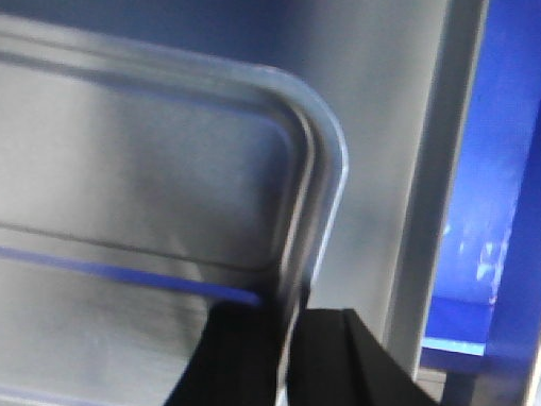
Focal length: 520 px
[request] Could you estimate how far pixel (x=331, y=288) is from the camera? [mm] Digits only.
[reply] 167
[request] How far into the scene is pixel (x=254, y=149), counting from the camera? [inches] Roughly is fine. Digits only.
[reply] 5
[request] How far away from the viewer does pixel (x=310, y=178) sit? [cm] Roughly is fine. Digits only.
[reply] 11
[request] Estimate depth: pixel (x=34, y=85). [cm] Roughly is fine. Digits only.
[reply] 12
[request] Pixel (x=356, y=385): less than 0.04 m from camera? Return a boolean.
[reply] false
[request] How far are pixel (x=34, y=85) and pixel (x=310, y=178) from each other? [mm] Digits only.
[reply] 65
